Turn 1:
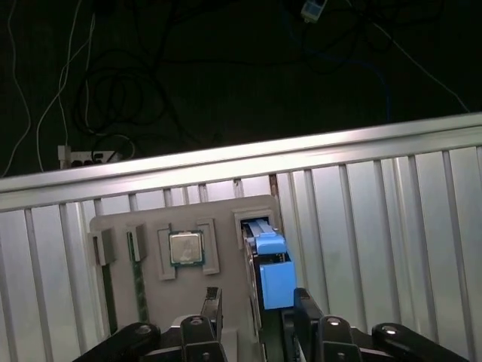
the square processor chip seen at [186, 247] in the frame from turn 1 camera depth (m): 0.31
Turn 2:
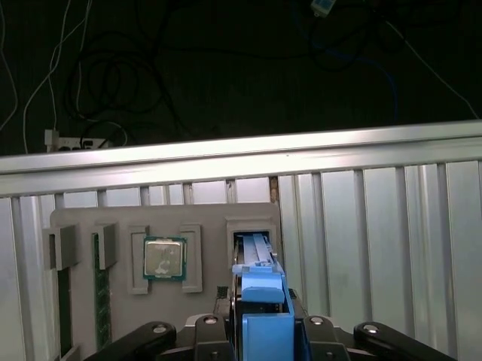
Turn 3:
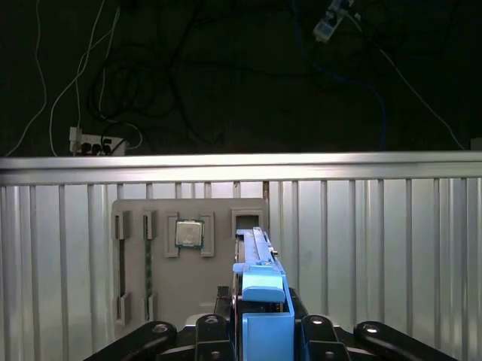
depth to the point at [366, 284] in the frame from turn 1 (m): 0.34
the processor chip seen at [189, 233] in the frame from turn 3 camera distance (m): 0.39
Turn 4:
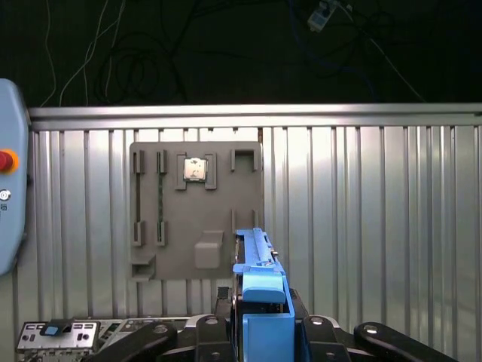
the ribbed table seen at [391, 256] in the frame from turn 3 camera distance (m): 0.42
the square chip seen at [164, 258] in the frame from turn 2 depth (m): 0.26
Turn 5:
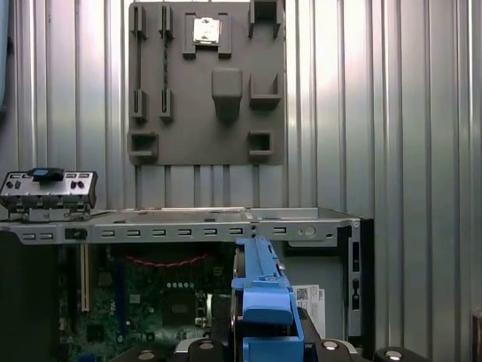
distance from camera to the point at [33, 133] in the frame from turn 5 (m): 0.47
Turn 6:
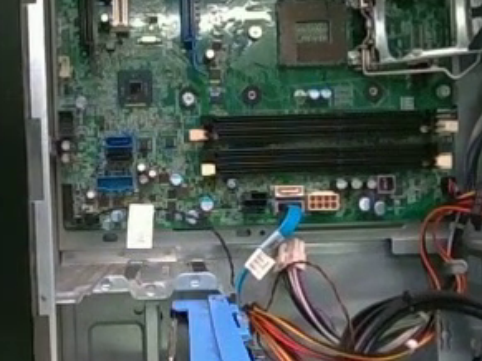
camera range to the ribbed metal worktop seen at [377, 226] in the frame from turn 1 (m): 0.34
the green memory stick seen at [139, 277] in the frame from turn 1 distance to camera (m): 0.31
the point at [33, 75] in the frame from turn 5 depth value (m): 0.47
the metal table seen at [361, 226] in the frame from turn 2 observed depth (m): 0.28
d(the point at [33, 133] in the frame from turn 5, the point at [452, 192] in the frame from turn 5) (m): 0.58
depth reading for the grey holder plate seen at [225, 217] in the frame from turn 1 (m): 0.33
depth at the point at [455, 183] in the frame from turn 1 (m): 0.34
